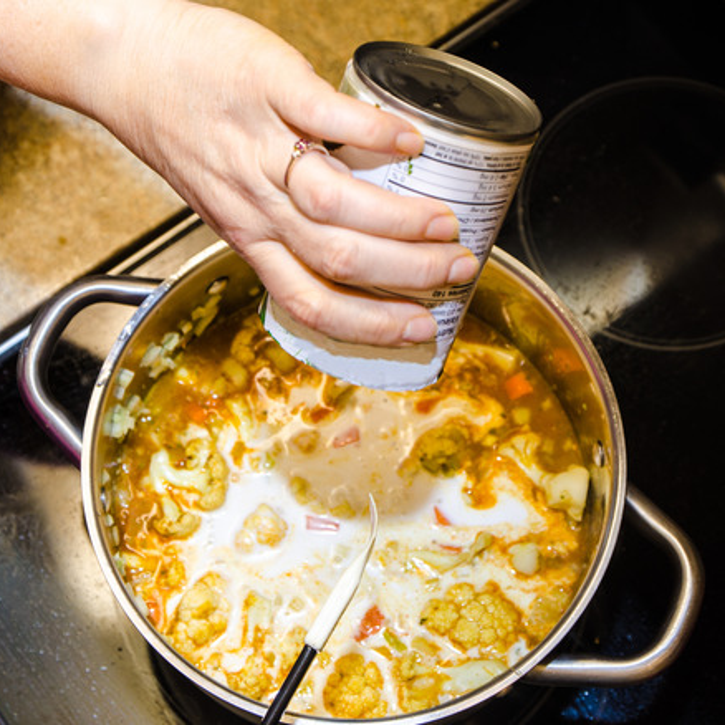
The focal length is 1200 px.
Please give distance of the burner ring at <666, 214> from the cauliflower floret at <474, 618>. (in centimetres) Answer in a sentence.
The real-world distance between the burner ring at <666, 214> and the cauliflower floret at <474, 618> is approximately 24.3 centimetres.
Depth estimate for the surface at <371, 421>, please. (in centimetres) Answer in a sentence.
From where the picture was taken, the surface at <371, 421> is about 62.5 centimetres away.
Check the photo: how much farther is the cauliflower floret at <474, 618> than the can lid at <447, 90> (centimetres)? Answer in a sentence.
From the viewpoint, the cauliflower floret at <474, 618> is farther than the can lid at <447, 90> by approximately 13.1 centimetres.
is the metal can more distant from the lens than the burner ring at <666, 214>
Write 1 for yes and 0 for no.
0
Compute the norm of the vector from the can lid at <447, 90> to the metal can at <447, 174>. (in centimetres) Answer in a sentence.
Taking depth into account, the can lid at <447, 90> and the metal can at <447, 174> are 4.1 centimetres apart.
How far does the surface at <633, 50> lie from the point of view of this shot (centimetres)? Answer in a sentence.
The depth of the surface at <633, 50> is 67.2 centimetres.
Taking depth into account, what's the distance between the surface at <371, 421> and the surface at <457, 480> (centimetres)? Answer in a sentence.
The segment joining the surface at <371, 421> and the surface at <457, 480> has a length of 5.4 centimetres.
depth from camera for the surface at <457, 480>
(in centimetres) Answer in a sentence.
The surface at <457, 480> is at a depth of 61.6 centimetres.
